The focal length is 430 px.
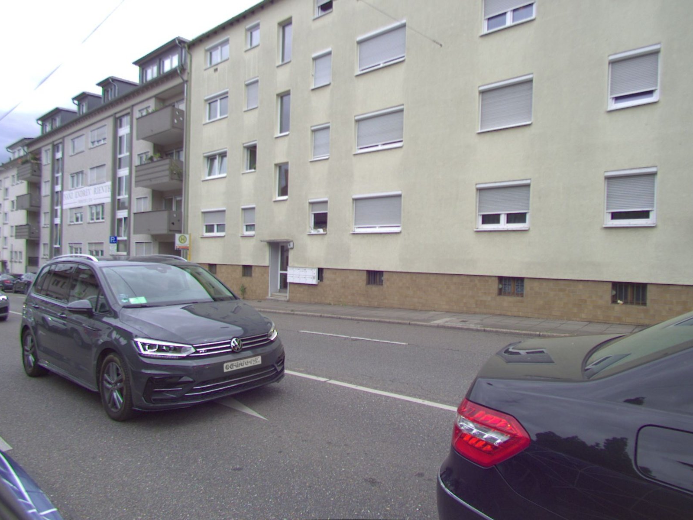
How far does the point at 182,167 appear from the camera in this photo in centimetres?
2408

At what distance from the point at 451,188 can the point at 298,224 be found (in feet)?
23.0

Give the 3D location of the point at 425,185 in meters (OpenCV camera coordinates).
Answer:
(2.61, -2.38, 14.19)

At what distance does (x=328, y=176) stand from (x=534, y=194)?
7.94 meters

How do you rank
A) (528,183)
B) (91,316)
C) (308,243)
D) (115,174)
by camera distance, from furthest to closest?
(115,174) > (308,243) > (528,183) > (91,316)

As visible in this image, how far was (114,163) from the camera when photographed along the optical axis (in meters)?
30.2

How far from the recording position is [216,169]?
2231 cm

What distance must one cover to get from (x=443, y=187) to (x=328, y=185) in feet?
16.6

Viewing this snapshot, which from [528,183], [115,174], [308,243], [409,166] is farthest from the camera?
[115,174]

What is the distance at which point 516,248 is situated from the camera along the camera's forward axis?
12235 mm

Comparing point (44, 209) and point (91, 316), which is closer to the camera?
point (91, 316)

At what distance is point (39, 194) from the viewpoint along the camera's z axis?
43486 mm

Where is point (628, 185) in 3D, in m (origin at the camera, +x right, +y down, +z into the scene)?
(7.03, -1.80, 10.63)

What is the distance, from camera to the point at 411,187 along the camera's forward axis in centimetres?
1454

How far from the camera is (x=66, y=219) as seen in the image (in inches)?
1421

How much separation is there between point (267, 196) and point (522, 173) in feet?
36.9

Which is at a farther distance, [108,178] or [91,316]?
[108,178]

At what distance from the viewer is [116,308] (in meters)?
4.47

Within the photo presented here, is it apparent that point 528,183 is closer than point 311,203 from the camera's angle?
Yes

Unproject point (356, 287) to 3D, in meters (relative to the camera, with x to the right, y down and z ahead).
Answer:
(0.39, 1.00, 16.05)

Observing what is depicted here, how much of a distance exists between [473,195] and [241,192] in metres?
11.7

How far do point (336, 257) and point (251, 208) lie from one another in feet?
19.0

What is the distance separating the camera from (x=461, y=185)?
13.4m
